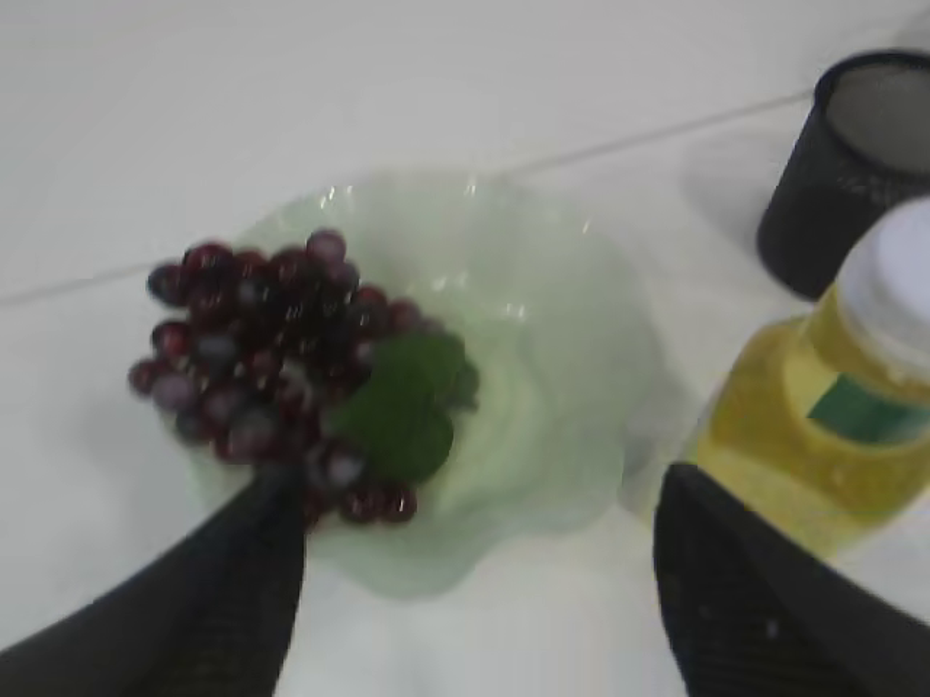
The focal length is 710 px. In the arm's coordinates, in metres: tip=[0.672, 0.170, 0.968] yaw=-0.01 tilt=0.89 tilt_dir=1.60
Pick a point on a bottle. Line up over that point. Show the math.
Bottle: pixel (836, 436)
Spot straight below the gripper: (491, 647)
Error right in the picture ≈ 0.094 m
Error up in the picture ≈ 0.038 m
Picture right, in the arm's axes = (cos(yaw), sin(yaw)) = (cos(-0.01), sin(-0.01)) = (1.000, -0.010)
Picture up, in the arm's axes = (-sin(yaw), cos(yaw)) = (0.010, 1.000)
Move = error right × picture right + error up × picture up = 0.094 × (1.000, -0.010) + 0.038 × (0.010, 1.000) = (0.094, 0.037) m
New position = tip + move = (0.672, 0.170) + (0.094, 0.037) = (0.766, 0.207) m
Length of the move = √(0.094² + 0.037²) = 0.101 m
Lined up before moving (within 0.02 m)? 0.101 ≥ 0.02, so no
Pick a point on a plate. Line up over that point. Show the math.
Plate: pixel (536, 334)
Spot straight below the gripper: (491, 647)
Error right in the picture ≈ 0.025 m
Error up in the picture ≈ 0.145 m
Picture right, in the arm's axes = (cos(yaw), sin(yaw)) = (cos(-0.01), sin(-0.01)) = (1.000, -0.010)
Picture up, in the arm's axes = (-sin(yaw), cos(yaw)) = (0.010, 1.000)
Move = error right × picture right + error up × picture up = 0.025 × (1.000, -0.010) + 0.145 × (0.010, 1.000) = (0.026, 0.145) m
New position = tip + move = (0.672, 0.170) + (0.026, 0.145) = (0.698, 0.315) m
Length of the move = √(0.026² + 0.145²) = 0.147 m
Lined up before moving (within 0.02 m)? 0.147 ≥ 0.02, so no
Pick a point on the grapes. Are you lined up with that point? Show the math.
Grapes: pixel (255, 362)
Spot straight below the gripper: (491, 647)
Error right in the picture ≈ -0.098 m
Error up in the picture ≈ 0.102 m
Picture right, in the arm's axes = (cos(yaw), sin(yaw)) = (cos(-0.01), sin(-0.01)) = (1.000, -0.010)
Picture up, in the arm's axes = (-sin(yaw), cos(yaw)) = (0.010, 1.000)
Move = error right × picture right + error up × picture up = -0.098 × (1.000, -0.010) + 0.102 × (0.010, 1.000) = (-0.097, 0.103) m
New position = tip + move = (0.672, 0.170) + (-0.097, 0.103) = (0.575, 0.273) m
Length of the move = √((-0.097)² + 0.103²) = 0.141 m
Lined up (within 0.02 m)? 0.141 ≥ 0.02, so no
